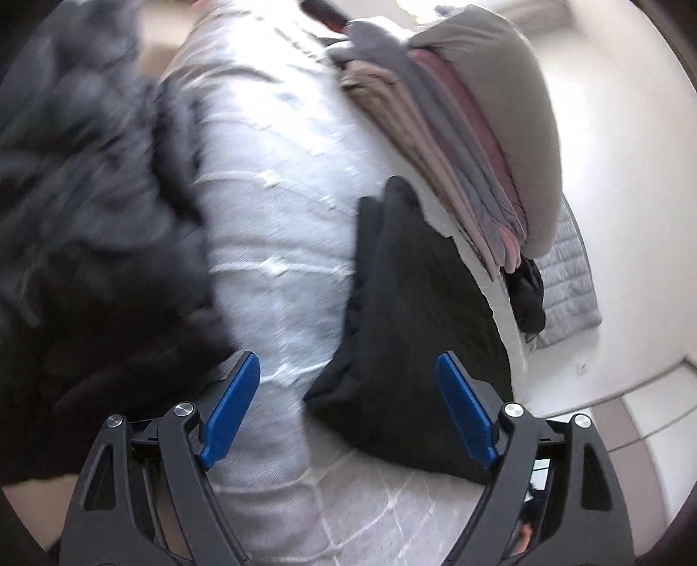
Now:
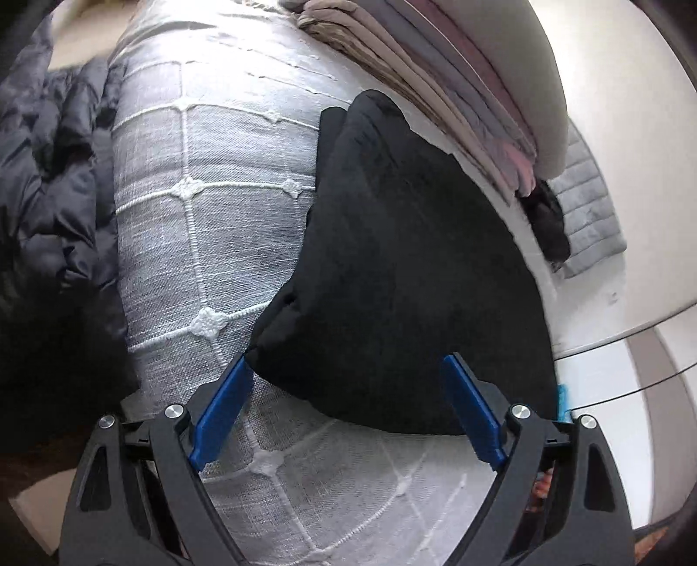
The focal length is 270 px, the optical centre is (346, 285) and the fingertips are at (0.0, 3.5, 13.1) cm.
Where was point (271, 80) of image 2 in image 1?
[326, 158]
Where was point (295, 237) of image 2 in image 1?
[340, 314]
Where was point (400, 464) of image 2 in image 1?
[392, 487]
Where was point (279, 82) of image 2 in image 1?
[332, 160]
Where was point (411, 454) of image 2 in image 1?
[399, 480]
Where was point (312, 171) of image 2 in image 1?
[353, 257]
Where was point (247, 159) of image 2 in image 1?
[312, 245]
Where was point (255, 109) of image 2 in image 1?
[317, 194]
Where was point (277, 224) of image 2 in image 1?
[330, 302]
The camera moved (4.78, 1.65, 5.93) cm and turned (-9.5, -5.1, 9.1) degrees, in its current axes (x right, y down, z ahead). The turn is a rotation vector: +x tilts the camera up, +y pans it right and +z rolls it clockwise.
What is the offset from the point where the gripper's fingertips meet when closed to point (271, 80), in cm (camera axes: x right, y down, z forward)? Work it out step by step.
Same point in image 1: (326, 158)
Lens distortion: too large to triangulate
Depth ≈ 19.6 cm
Right of the camera ≈ -7.3 cm
Down from the camera ≈ -19.8 cm
Offset = (right, down, depth) − fingertips = (-7.3, -19.8, 19.6) − (0.0, 3.5, 13.1) = (-7.3, -23.3, 6.5) cm
Would closing now pinch that exact spot? no
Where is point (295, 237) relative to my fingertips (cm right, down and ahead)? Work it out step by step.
Same point in image 1: (340, 314)
Lens distortion: small
Without the rotation = (340, 314) rotated by (9.5, 5.1, -9.1) degrees = (365, 268)
Shift in x = 365 − 295 = 70 px
Pixels from centre = 365 − 346 = 19 px
Depth = (focal length × move right − pixels from centre × move ahead) ÷ shift = (270 × 4.78 − 19 × 5.93) ÷ 70 = (1290.6 − 112.67) ÷ 70 = 1177.93 ÷ 70 = 16.8 cm
Right of the camera = (x − centre x) × depth ÷ focal length = (295 − 346) × 16.8 ÷ 270 = -3.2 cm
Down from the camera = (y − centre y) × depth ÷ focal length = (237 − 285) × 16.8 ÷ 270 = -3.0 cm
Offset = (right, down, depth) − fingertips = (-3.2, -3.0, 16.8) − (0.0, 3.5, 13.1) = (-3.2, -6.5, 3.7) cm
Would closing now pinch that exact spot? no
